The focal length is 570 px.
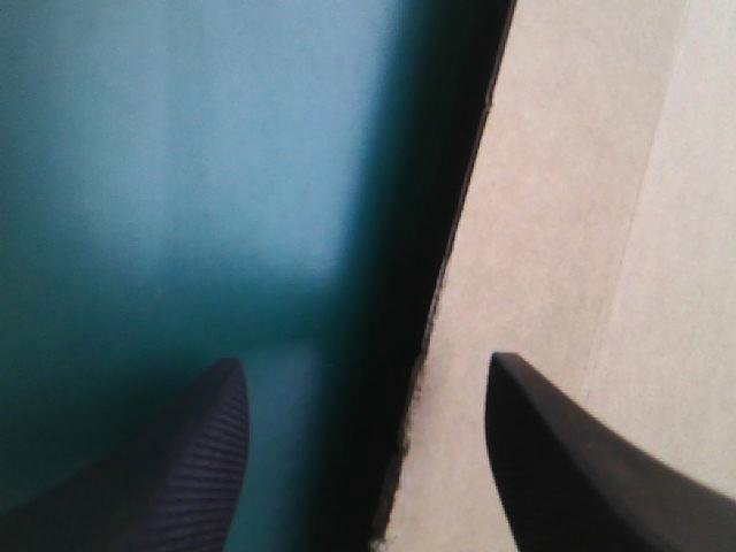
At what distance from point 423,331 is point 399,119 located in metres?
0.06

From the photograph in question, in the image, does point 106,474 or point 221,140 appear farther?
point 221,140

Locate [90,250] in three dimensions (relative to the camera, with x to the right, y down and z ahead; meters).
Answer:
(-0.056, 0.001, 0.118)

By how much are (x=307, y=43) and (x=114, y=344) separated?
0.08 metres

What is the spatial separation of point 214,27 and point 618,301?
6.49 inches

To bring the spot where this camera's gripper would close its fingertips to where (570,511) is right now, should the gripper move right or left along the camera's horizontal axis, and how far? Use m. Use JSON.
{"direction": "right", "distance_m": 0.026}

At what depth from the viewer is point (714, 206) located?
0.752 ft

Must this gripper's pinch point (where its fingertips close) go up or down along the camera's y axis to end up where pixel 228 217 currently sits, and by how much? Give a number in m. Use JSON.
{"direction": "up", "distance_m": 0.038}

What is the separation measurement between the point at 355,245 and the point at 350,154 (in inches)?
0.93

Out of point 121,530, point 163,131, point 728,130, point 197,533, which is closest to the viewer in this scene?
point 121,530

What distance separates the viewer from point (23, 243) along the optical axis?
0.11 m

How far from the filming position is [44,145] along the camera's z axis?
0.11 meters

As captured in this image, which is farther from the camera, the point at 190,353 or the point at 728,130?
the point at 728,130

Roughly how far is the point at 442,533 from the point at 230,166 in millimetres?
113

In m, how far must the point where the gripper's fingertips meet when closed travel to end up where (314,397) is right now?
0.03

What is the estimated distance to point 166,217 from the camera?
12.4 cm

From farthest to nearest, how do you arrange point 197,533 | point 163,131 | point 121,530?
point 163,131 → point 197,533 → point 121,530

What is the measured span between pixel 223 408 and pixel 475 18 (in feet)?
0.40

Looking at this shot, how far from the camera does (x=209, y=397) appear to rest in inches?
3.81

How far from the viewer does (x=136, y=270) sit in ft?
0.41

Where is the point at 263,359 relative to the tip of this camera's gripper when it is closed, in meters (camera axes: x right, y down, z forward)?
(-0.026, -0.004, 0.021)

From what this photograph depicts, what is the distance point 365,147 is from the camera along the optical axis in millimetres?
146

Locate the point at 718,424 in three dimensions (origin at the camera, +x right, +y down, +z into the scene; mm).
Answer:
(159, 80, 258)

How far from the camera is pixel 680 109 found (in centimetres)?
20.8

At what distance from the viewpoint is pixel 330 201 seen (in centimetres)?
14.3

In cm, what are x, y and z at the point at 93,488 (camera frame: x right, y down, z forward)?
(-3.4, 3.0, 7.2)

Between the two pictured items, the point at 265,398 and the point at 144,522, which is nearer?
the point at 144,522
